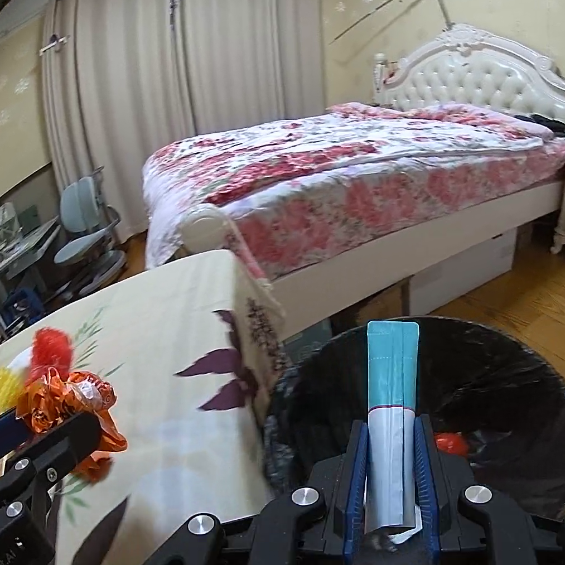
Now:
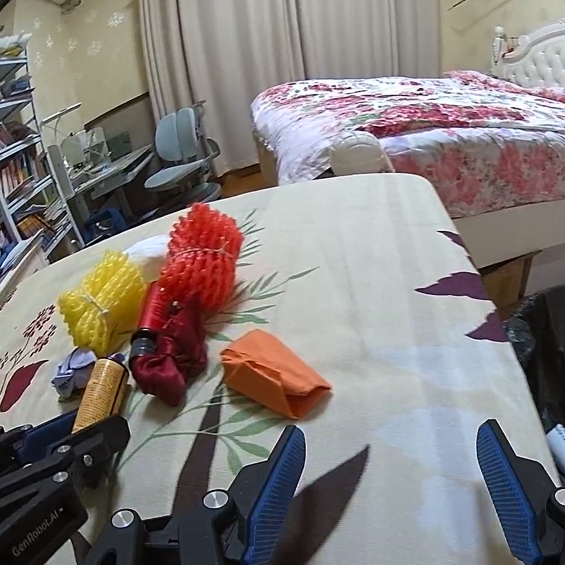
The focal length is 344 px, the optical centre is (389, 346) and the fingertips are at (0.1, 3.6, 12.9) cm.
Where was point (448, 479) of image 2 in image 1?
[169, 519]
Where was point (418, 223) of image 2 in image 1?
[202, 306]
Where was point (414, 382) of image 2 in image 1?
[158, 450]
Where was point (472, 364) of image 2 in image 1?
[198, 432]
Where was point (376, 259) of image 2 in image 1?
[161, 349]
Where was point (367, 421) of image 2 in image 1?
[130, 479]
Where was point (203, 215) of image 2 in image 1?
[43, 339]
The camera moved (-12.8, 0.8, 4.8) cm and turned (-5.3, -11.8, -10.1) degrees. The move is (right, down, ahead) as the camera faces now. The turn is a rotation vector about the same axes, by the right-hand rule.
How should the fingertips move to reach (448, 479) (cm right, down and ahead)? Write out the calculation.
Match in image 1: (169, 519)
Lens distortion: too large to triangulate
Estimated depth ≈ 12.8 cm
Right of the camera ≈ 2.3 cm
Down from the camera ≈ 5.3 cm
Offset = (right, down, depth) − fingertips = (2.3, 5.3, 12.8) − (0.1, 3.6, 12.9) = (2.2, 1.7, -0.1) cm
Between the fingers? maybe
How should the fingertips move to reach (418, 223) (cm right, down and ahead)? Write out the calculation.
Match in image 1: (202, 306)
Lens distortion: too large to triangulate
Estimated depth ≈ 26.8 cm
Right of the camera ≈ 2.4 cm
Down from the camera ≈ -10.0 cm
Offset = (right, down, depth) − fingertips = (2.4, -10.0, 26.8) − (0.1, 3.6, 12.9) = (2.3, -13.6, 13.9) cm
Between the fingers? no
